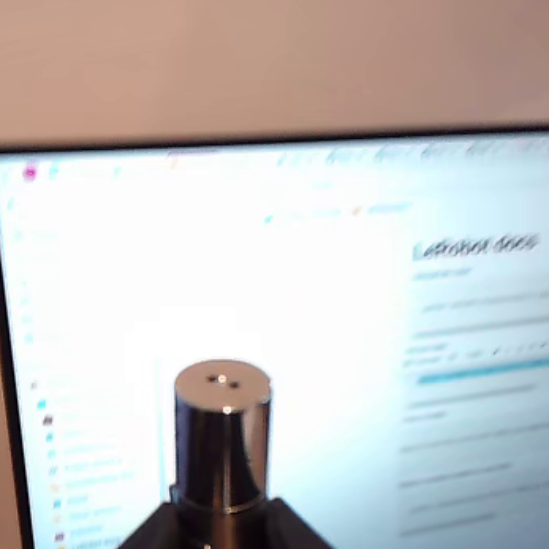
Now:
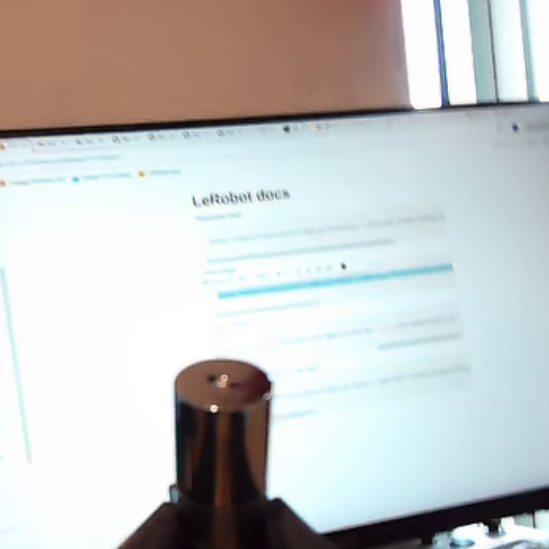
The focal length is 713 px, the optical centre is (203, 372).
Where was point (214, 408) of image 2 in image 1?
moved
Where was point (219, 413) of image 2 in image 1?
moved
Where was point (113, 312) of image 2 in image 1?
[287, 400]
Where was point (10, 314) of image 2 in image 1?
[158, 405]
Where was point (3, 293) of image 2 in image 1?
[153, 378]
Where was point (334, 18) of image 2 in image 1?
out of view
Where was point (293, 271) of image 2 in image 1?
[513, 346]
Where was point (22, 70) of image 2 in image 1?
out of view
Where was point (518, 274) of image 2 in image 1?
out of view
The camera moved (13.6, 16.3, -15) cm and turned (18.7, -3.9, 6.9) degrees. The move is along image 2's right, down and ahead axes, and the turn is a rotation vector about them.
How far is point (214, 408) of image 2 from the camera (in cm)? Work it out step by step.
Match in image 1: it moved, so can't triangulate
Depth ~ 10.8 cm
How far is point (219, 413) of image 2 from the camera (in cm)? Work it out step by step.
Match in image 1: it moved, so can't triangulate
Depth ~ 10.8 cm
